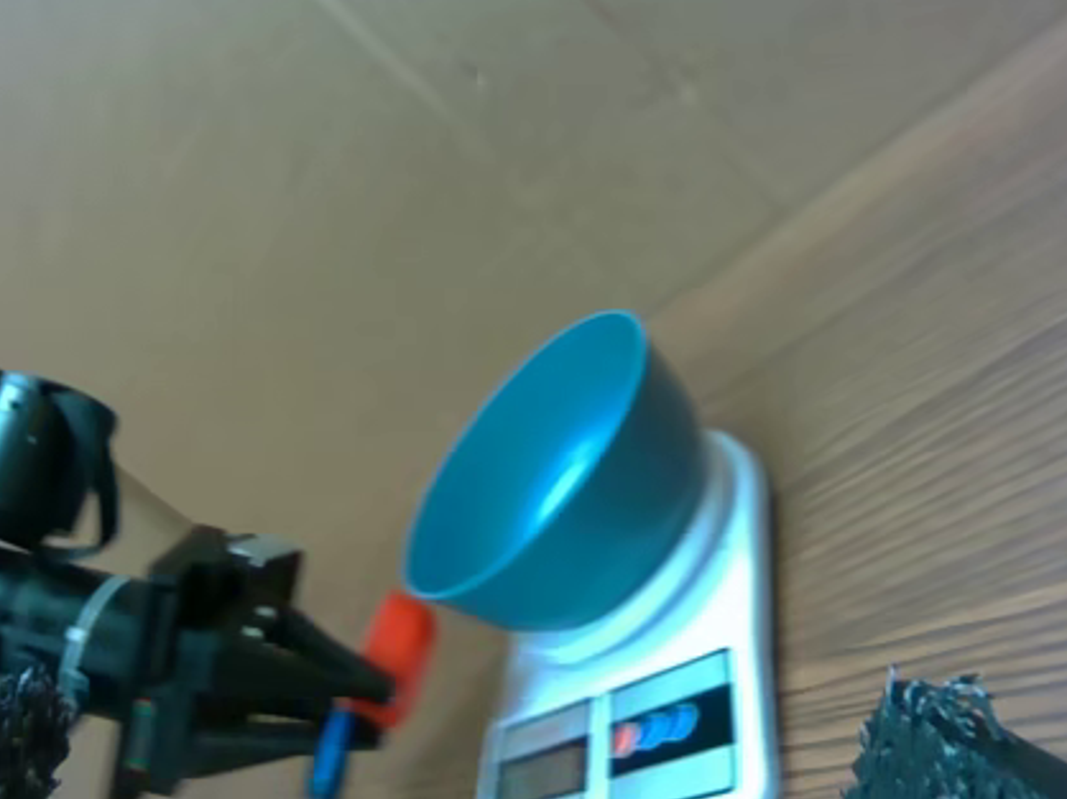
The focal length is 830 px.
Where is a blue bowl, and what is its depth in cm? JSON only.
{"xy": [565, 430], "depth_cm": 46.0}
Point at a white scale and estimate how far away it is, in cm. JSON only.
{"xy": [634, 731], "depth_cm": 33.5}
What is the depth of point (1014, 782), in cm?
7.1
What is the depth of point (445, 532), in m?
0.455
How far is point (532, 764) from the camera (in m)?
0.375
